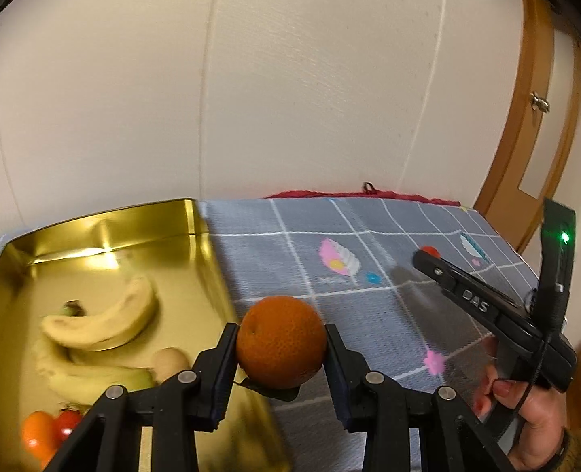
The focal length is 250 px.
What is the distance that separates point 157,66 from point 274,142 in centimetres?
22.2

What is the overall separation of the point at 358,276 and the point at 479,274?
25.9 cm

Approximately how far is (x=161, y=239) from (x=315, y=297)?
0.632ft

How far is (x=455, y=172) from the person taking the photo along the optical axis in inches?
20.91

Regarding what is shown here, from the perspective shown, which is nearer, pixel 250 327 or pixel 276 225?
pixel 250 327

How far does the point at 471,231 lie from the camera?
47.1 centimetres

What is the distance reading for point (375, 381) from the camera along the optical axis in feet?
0.232

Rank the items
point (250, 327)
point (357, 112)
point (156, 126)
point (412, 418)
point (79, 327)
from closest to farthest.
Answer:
1. point (412, 418)
2. point (250, 327)
3. point (79, 327)
4. point (156, 126)
5. point (357, 112)

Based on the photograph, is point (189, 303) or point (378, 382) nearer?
point (378, 382)

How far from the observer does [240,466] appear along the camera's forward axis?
0.357 ft

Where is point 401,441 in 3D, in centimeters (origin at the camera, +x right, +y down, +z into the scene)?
(3.0, 5.2, 4.3)

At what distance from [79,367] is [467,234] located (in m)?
0.648

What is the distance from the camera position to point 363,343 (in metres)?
0.211

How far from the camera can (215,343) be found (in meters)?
0.185

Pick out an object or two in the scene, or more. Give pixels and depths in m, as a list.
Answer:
- orange [281, 341]: 0.089 m
- gold tin [216, 265]: 0.188 m

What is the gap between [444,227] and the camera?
447 millimetres

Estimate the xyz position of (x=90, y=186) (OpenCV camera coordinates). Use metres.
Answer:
(-0.328, -0.094, 0.309)

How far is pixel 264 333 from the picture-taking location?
0.305 feet
